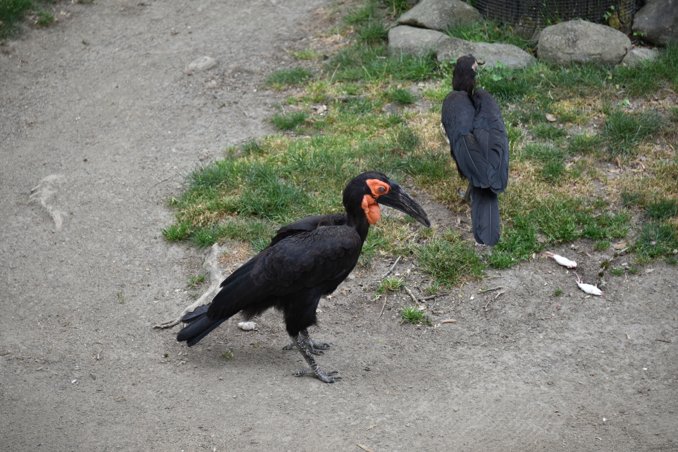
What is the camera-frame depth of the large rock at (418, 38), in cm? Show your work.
Edge pixels: (388, 34), (448, 37)
Actual span parallel to the image plane ≈ 22.5 cm
Span in pixels = √((448 - 388)² + (37 - 34)²) = 60 px
Focal length ≈ 3570 px
Distance from the camera = focal length · actual span / span in pixels = 3570 · 22.5 / 60 = 1338.8 cm
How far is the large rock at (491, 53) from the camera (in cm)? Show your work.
Edge pixels: (435, 47), (536, 60)
Actual span parallel to the image plane ≈ 37.5 cm
Span in pixels = √((536 - 435)² + (60 - 47)²) = 102 px
Distance from the camera = focal length · actual span / span in pixels = 3570 · 37.5 / 102 = 1312.5 cm
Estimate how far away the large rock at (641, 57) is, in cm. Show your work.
Edge pixels: (621, 62), (657, 52)
Actual span parallel to the image plane ≈ 13.9 cm
Span in pixels = √((657 - 621)² + (62 - 52)²) = 37 px
Distance from the camera = focal length · actual span / span in pixels = 3570 · 13.9 / 37 = 1341.2 cm
